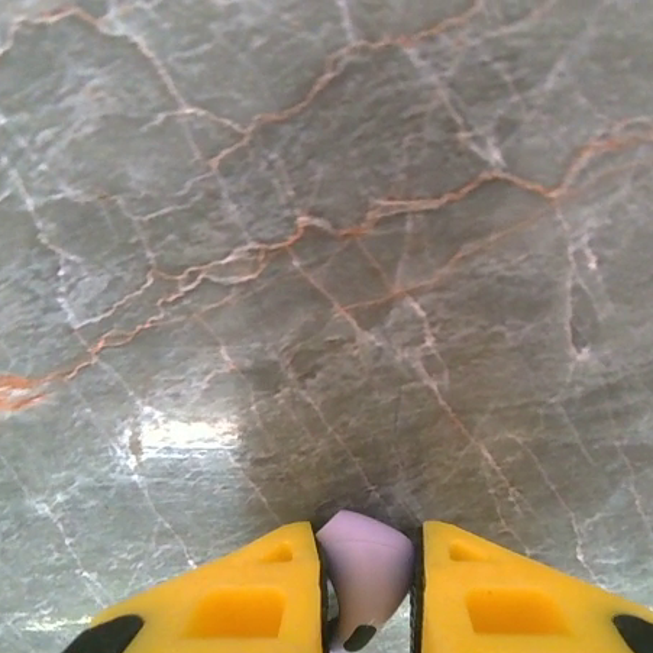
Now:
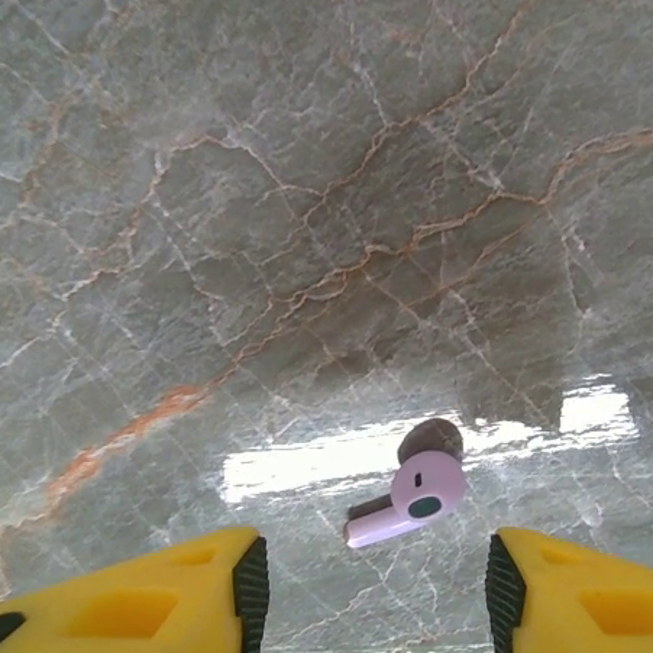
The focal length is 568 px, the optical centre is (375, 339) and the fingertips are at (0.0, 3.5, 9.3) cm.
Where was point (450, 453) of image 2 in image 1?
[375, 508]
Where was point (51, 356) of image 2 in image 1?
out of view
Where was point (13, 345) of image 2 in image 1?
out of view
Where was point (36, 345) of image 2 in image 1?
out of view
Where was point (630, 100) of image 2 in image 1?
out of view
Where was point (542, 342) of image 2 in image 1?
[518, 382]
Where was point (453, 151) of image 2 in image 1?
[443, 100]
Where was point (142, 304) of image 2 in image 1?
out of view
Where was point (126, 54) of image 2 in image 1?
out of view
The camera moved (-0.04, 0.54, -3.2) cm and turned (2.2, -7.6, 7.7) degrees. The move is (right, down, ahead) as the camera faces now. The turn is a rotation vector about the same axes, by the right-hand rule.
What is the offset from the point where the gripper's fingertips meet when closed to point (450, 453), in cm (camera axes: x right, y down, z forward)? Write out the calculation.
Same point in image 1: (375, 508)
Lens distortion: small
Corrected for the turn = (375, 508) rotated by (-2.2, 7.6, -7.7) degrees = (476, 527)
Shift in y = 527 - 453 = 74 px
Pixels from centre = 527 - 339 = 188 px
Depth = (focal length * move down - pixels from centre * move ahead) / shift = (568 * 0.54 - 188 * (-3.2)) / 74 = (306.72 - (-601.6)) / 74 = 908.32 / 74 = 12.3 cm
Right of the camera = (x - centre x) * depth / focal length = (450 - 375) * 12.3 / 568 = 1.6 cm
Down from the camera = (y - centre y) * depth / focal length = (453 - 339) * 12.3 / 568 = 2.5 cm
From the fingertips = (right, down, depth) - fingertips = (1.6, 2.5, 12.3) - (0.0, 3.5, 9.3) = (1.6, -1.0, 3.0) cm
Between the fingers? no
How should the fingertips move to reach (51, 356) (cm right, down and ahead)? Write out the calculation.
Same point in image 1: out of view, so can't triangulate
Depth ~ 12.6 cm
Right of the camera = (x - centre x) * depth / focal length = (51 - 375) * 12.6 / 568 = -7.2 cm
Down from the camera = (y - centre y) * depth / focal length = (356 - 339) * 12.6 / 568 = 0.4 cm
From the fingertips = (right, down, depth) - fingertips = (-7.2, 0.4, 12.6) - (0.0, 3.5, 9.3) = (-7.2, -3.1, 3.3) cm
Between the fingers? no
